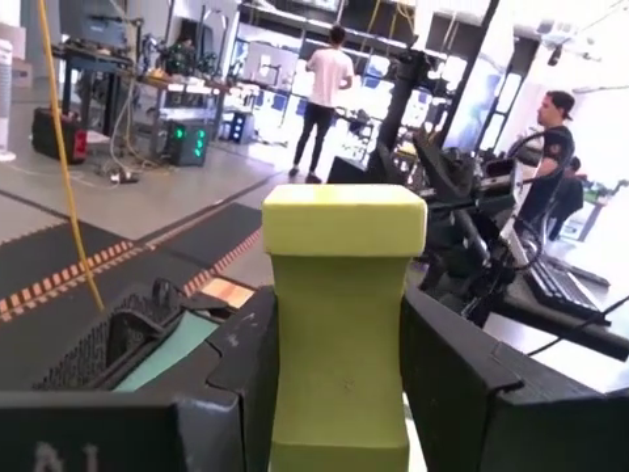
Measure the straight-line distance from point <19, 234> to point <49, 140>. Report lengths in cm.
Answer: Around 146.1 cm, point to point.
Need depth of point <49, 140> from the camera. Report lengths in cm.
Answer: 339.1 cm or so.
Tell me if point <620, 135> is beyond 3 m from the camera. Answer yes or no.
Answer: Yes.
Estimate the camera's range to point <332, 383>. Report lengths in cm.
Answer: 9.9 cm or so.
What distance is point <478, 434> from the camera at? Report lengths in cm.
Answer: Approximately 6.5 cm.
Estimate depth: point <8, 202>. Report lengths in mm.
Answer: Roughly 2552 mm.
